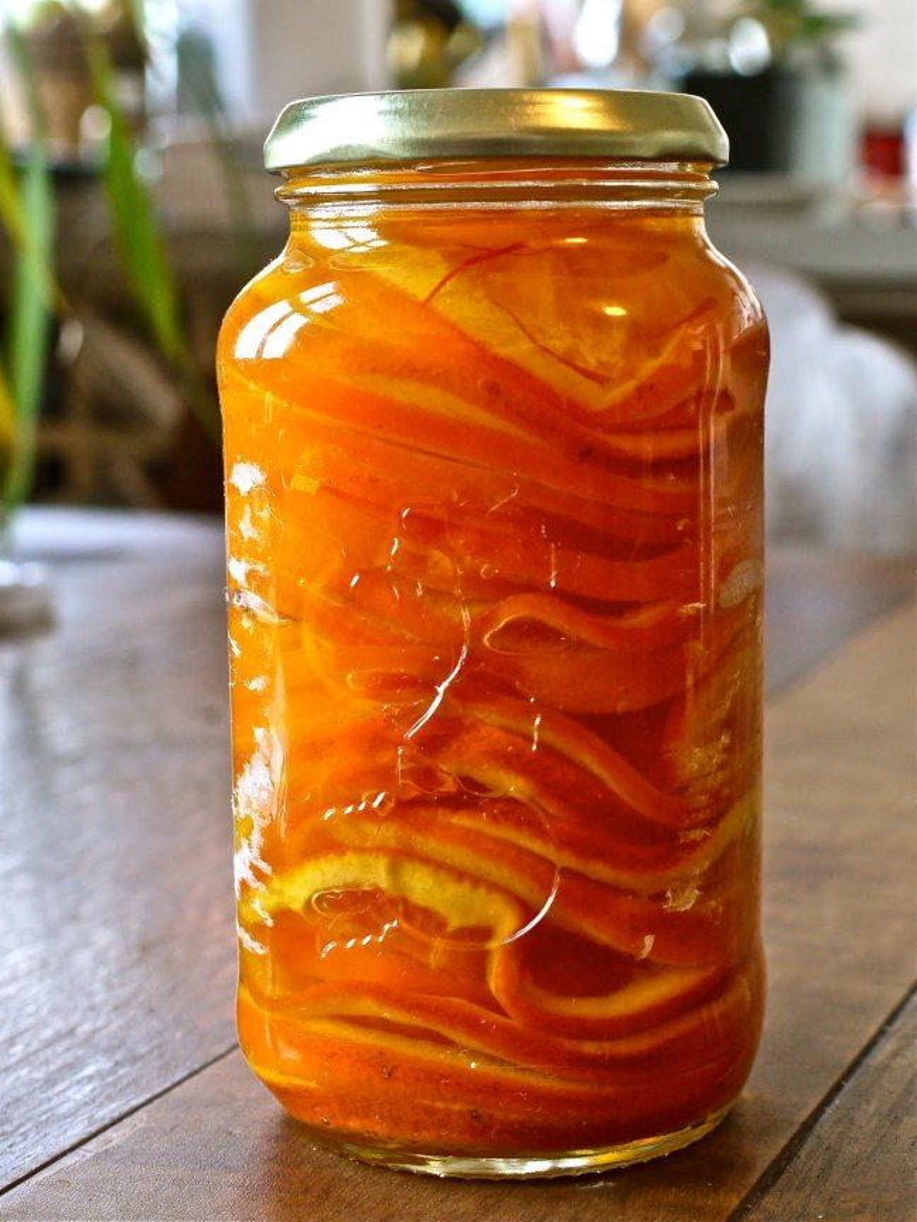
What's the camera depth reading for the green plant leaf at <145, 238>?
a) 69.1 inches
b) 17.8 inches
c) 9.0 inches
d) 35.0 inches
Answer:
d
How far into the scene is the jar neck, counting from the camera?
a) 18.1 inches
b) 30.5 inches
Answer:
a
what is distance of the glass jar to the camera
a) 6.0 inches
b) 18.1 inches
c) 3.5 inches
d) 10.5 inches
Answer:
b
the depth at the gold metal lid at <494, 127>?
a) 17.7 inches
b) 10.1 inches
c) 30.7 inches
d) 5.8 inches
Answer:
a
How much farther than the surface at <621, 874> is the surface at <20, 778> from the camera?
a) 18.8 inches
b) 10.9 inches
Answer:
b
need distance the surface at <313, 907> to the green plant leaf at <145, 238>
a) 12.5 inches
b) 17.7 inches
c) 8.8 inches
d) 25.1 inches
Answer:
b
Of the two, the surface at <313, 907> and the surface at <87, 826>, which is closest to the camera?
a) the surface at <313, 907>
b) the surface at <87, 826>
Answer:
a
